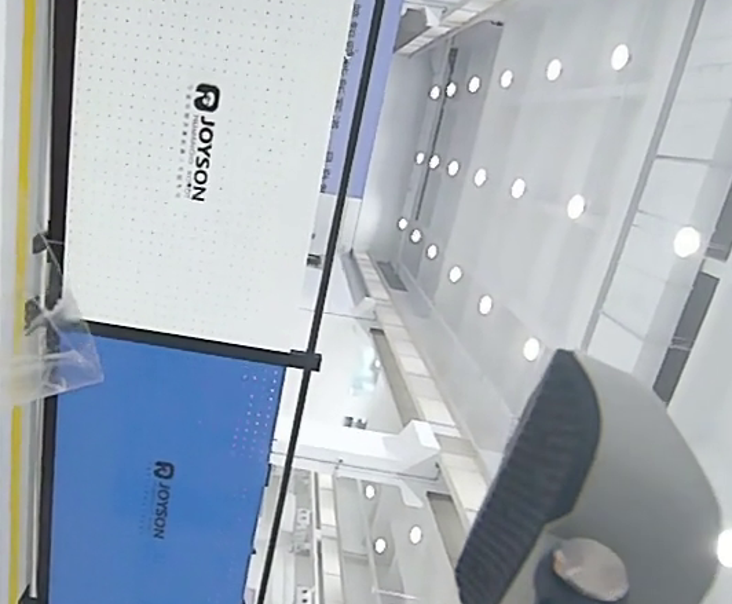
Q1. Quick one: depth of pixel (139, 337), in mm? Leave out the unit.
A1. 2566

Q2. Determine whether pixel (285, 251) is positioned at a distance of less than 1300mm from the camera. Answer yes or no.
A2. no

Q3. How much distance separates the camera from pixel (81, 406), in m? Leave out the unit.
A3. 2.628

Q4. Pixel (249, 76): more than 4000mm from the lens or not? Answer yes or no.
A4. no

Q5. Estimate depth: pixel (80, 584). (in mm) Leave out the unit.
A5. 2839

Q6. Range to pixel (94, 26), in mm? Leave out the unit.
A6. 2249

